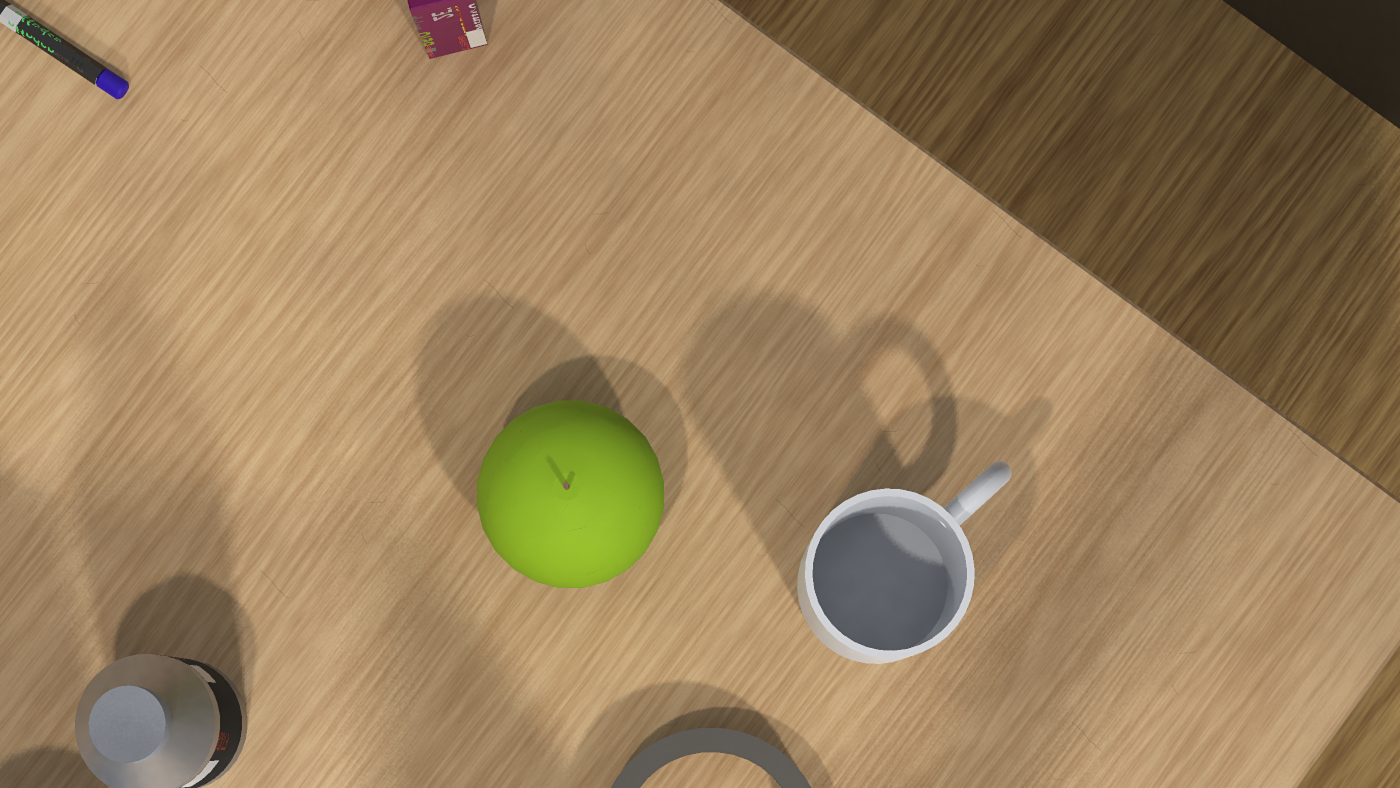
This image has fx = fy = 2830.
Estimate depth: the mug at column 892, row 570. 1.22 m
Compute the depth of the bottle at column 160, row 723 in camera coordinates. 1.10 m
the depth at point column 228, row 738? 1.17 m
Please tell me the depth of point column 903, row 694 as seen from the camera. 1.22 m
